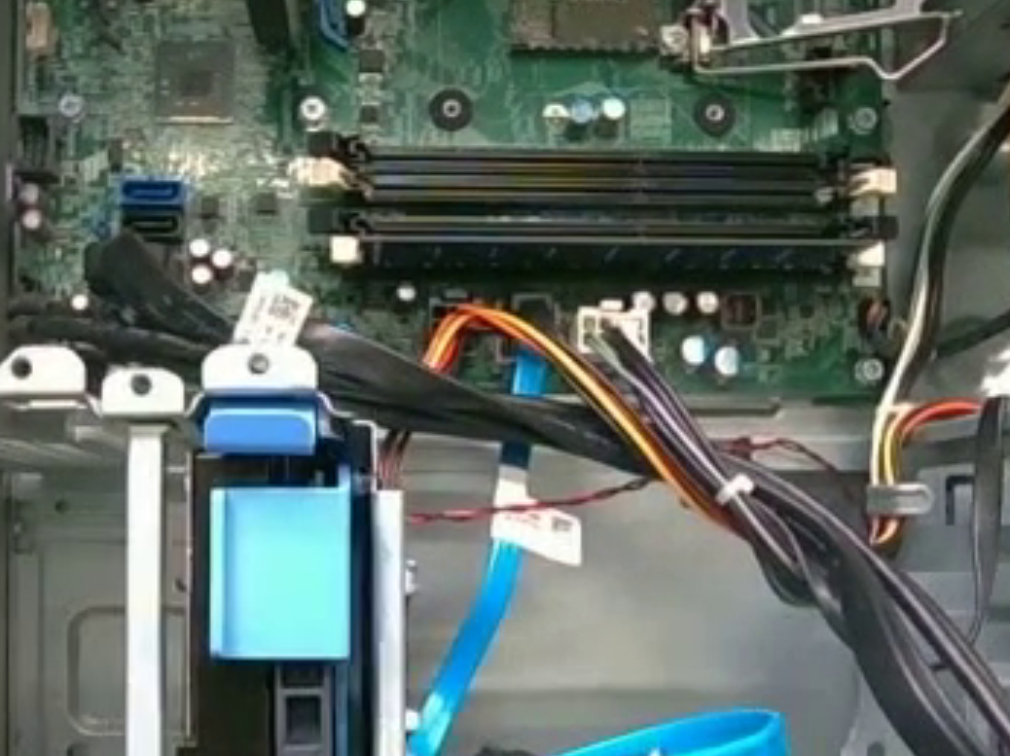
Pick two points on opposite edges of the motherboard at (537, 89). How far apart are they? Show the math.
Physical span ~ 24.2 cm
Endpoints: (19, 85), (883, 93)
Span in the image = sqrt((883 - 19)**2 + (93 - 85)**2) = 864 px
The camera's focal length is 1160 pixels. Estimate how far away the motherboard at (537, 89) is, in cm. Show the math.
Distance = focal length * physical span / span in the image = 1160 * 24.2 / 864 = 32.5 cm
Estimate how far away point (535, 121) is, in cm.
32.5
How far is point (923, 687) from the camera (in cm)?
22.3
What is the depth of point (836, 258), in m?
0.309
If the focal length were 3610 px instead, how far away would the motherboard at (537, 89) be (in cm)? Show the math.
Distance = focal length * physical span / span in the image = 3610 * 24.2 / 864 = 101.1 cm
